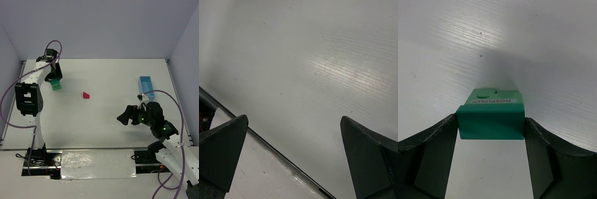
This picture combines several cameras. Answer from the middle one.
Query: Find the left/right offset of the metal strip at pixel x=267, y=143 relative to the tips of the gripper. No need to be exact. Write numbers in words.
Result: sixty-four millimetres left
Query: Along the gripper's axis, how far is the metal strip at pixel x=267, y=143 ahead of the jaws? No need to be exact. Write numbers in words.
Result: sixty-nine millimetres
